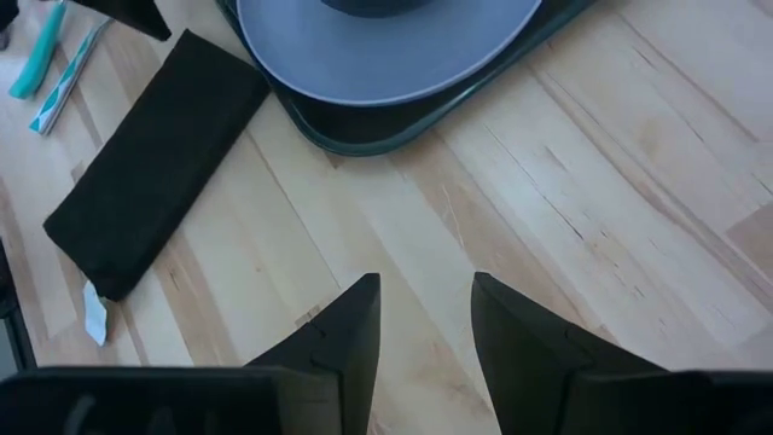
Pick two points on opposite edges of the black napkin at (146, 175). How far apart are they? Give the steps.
Actual size: about 23.2 cm
Edge pixels: (79, 267), (234, 57)
Apparent size = sqrt((234 - 79)^2 + (267 - 57)^2) = 261 px
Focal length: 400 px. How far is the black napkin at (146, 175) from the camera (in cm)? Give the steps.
Distance from the camera = focal length * actual size / apparent size = 400 * 23.2 / 261 = 35.6 cm
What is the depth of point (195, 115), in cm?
34.6
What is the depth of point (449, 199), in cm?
27.8
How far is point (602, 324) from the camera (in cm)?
23.9
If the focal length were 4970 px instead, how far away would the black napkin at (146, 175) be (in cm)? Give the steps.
Distance from the camera = focal length * actual size / apparent size = 4970 * 23.2 / 261 = 441.8 cm
